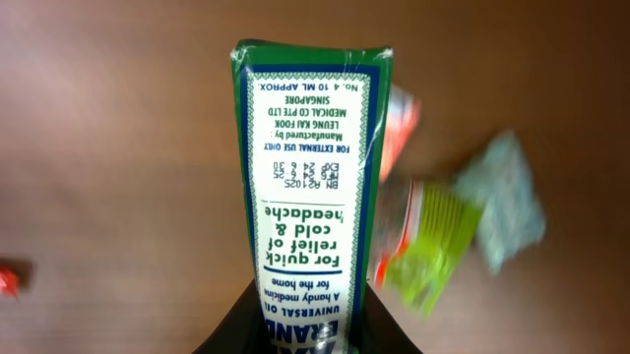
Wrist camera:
Question: Of pixel <497, 294> and pixel <222, 20>, which sits deeper in the scene?
Answer: Pixel <497, 294>.

Question: Looking from the camera, how much further away is pixel <539, 294> than pixel <141, 47> in cm? Roughly is fine.
Answer: About 11 centimetres.

Question: Given pixel <19, 39> and pixel <206, 325>, return the one farther from the camera.
Answer: Pixel <206, 325>.

Question: Pixel <222, 20> is how far from pixel <19, 39> in cm? Roughly is fine.
Answer: About 18 centimetres.

Question: Give me the range from the camera to pixel <203, 80>. Give it in cm. Roughly is fine.
Answer: About 31 centimetres.

